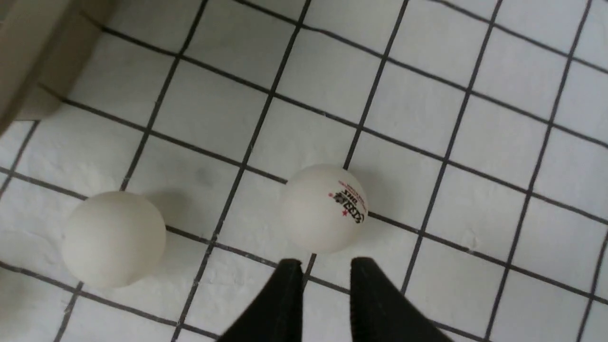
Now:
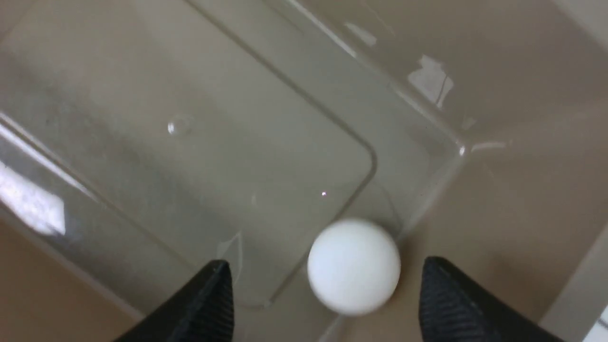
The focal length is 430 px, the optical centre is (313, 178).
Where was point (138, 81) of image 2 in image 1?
out of view
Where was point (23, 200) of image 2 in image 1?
out of view
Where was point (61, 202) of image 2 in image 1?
out of view
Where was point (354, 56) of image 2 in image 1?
out of view
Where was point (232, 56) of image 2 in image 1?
out of view
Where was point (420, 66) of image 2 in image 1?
out of view
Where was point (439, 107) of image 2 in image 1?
out of view
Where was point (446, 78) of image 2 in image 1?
out of view
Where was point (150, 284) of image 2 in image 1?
out of view
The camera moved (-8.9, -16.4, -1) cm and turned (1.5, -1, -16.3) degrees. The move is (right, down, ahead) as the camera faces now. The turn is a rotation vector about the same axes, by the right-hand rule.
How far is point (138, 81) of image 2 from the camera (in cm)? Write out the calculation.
Match in image 1: out of view, so can't triangulate
Depth by eye ~ 20.2 cm
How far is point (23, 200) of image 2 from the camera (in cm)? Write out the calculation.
Match in image 1: out of view, so can't triangulate
Depth by eye ~ 19.3 cm
